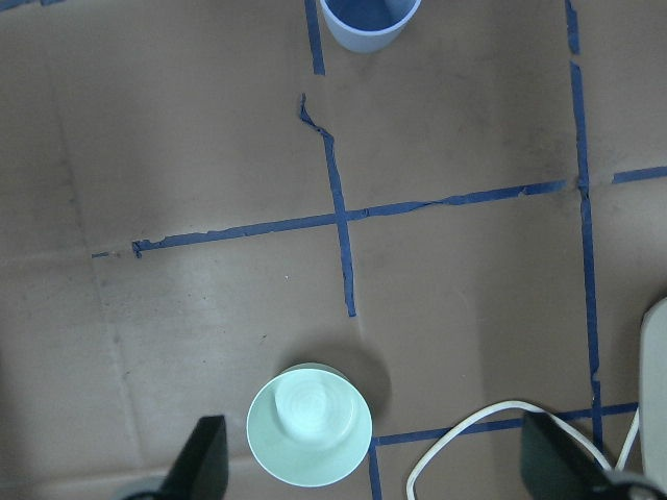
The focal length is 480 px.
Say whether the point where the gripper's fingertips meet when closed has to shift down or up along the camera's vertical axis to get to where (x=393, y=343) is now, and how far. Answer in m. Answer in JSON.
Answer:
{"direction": "down", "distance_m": 0.038}

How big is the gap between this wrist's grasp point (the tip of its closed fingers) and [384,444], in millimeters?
378

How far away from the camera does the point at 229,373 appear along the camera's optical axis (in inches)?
19.45

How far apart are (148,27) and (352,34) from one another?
0.201 metres

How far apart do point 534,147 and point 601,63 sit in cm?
9.7

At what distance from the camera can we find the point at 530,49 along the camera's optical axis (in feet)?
1.455

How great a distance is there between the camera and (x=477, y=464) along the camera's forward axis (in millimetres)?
508

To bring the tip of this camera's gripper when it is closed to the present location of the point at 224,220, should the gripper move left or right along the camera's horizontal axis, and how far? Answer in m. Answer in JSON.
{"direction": "left", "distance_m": 0.123}

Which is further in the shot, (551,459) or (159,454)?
(159,454)

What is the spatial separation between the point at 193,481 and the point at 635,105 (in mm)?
498

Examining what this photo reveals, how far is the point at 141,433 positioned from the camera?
0.506 metres

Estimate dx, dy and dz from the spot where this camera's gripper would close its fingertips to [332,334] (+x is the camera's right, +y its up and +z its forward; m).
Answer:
(-0.018, -0.029, 0.327)

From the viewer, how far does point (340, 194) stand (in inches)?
18.29

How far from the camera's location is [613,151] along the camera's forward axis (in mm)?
458

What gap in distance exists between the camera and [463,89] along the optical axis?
0.449 m

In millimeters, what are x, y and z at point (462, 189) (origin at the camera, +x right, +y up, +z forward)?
(118, 56, 464)

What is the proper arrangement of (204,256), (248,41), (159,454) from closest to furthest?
(248,41) → (204,256) → (159,454)

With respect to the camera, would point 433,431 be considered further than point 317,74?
Yes

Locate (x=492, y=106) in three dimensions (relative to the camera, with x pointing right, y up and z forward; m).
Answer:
(0.143, 0.131, 0.452)

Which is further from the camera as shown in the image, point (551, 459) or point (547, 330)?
point (547, 330)

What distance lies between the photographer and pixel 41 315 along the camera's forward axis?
48.5 centimetres

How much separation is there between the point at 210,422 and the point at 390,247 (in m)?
0.347

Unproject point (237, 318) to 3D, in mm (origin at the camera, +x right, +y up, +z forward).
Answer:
(-103, -72, 484)

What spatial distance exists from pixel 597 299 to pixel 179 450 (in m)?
0.458

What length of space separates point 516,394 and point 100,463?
17.50 inches

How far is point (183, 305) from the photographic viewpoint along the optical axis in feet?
1.584

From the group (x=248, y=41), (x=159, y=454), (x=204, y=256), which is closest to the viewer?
(x=248, y=41)
